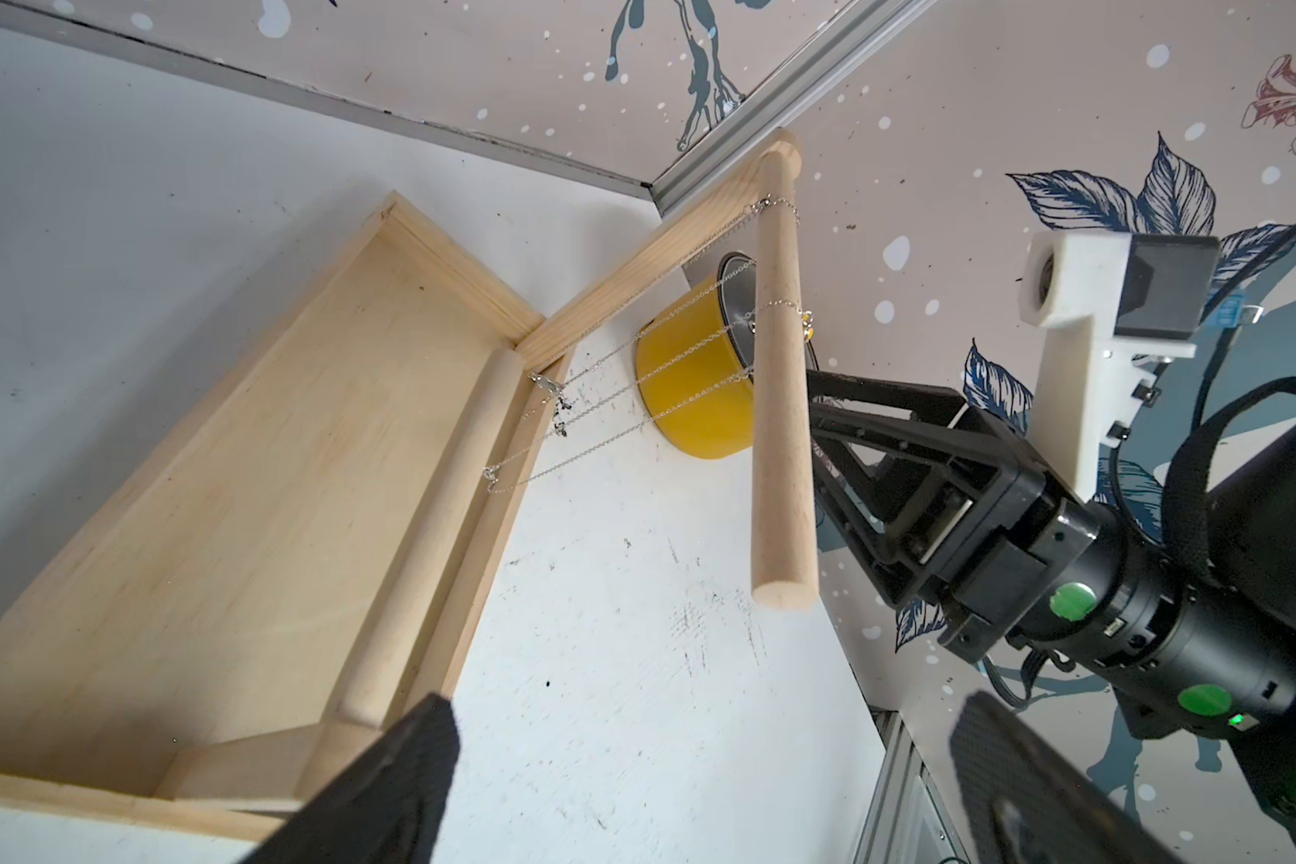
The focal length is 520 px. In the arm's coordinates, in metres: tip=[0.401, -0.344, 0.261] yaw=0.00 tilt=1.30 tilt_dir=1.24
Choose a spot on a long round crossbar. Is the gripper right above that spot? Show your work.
Long round crossbar: at (775, 416)
Spot straight below the gripper: (263, 801)
Offset right in the picture ≈ 0.026 m
Offset up in the picture ≈ 0.079 m
Picture right, in the arm's axes = (cos(yaw), sin(yaw)) = (cos(0.00), sin(0.00)) = (1.000, 0.000)
Picture up, in the arm's axes = (-sin(yaw), cos(yaw)) = (0.000, 1.000)
Move = offset right × picture right + offset up × picture up = 0.026 × (1.000, 0.000) + 0.079 × (0.000, 1.000) = (0.026, 0.079) m
Goal = tip + move = (0.401, -0.344) + (0.026, 0.079) = (0.427, -0.265) m
Length of the move = √(0.026² + 0.079²) = 0.083 m
Lined up (within 0.02 m)? 0.083 ≥ 0.02, so no
